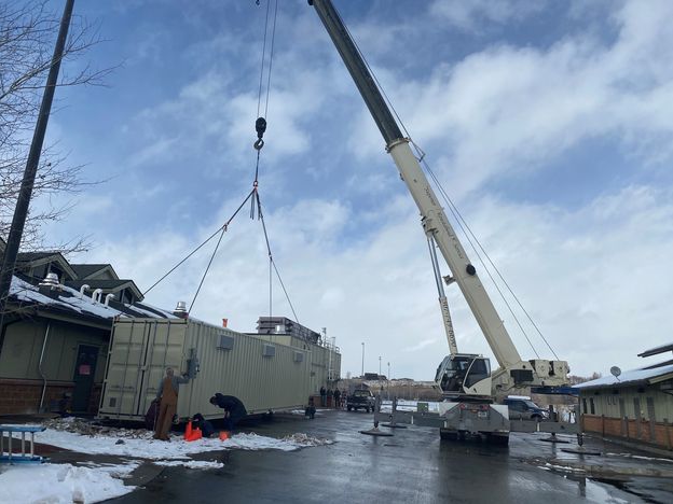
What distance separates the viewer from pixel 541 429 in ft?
52.5

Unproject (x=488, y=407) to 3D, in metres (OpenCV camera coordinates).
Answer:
(4.93, 5.07, 16.27)

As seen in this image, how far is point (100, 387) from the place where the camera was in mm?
17976

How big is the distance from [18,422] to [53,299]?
4.21 metres

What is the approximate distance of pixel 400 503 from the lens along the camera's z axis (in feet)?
25.1

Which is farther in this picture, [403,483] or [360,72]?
[360,72]

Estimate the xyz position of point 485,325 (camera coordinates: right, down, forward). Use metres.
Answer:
(4.98, 2.46, 16.68)

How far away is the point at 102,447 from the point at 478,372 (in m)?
11.6

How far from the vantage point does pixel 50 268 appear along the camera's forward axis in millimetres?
18661

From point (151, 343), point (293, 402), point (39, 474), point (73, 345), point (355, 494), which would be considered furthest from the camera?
point (293, 402)

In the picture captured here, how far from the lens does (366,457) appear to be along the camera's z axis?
12.5m

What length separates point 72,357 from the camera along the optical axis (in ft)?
55.6

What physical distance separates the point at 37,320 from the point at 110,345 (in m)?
2.70

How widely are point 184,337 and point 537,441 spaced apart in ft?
53.3

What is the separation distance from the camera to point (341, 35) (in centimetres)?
1745

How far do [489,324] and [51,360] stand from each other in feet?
46.9

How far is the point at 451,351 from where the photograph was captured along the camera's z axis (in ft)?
57.8

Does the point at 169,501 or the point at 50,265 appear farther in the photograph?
the point at 50,265

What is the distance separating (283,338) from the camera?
31.8 m

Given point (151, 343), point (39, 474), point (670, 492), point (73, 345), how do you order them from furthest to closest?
point (73, 345) → point (151, 343) → point (670, 492) → point (39, 474)

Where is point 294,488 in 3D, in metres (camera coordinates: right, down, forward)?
(-0.68, 3.90, 8.24)

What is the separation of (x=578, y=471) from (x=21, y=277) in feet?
58.1
